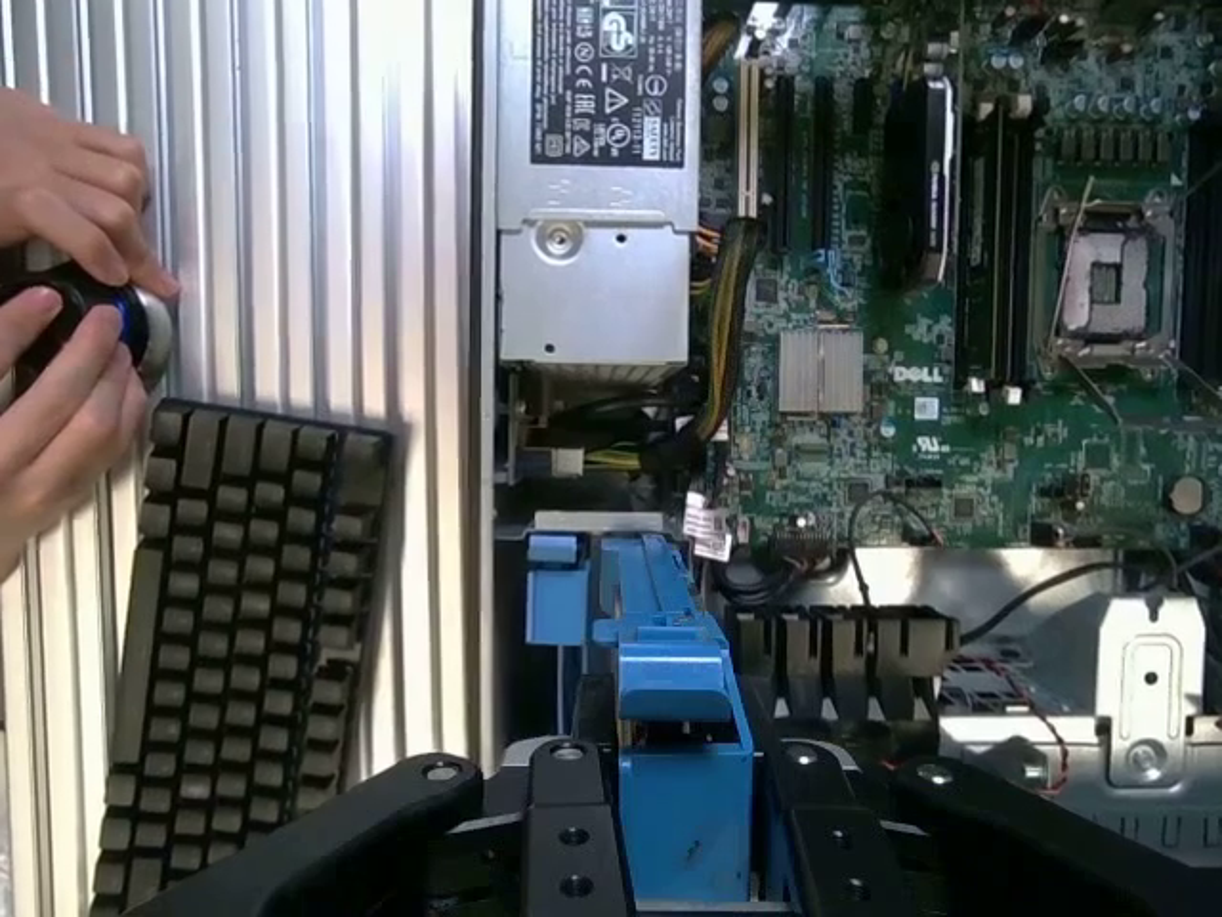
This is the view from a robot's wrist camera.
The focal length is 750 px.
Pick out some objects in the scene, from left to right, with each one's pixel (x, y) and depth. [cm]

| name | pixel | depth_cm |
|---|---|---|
| black keyboard | [256, 554] | 38.8 |
| silver power supply | [600, 100] | 24.6 |
| green motherboard | [1026, 377] | 39.3 |

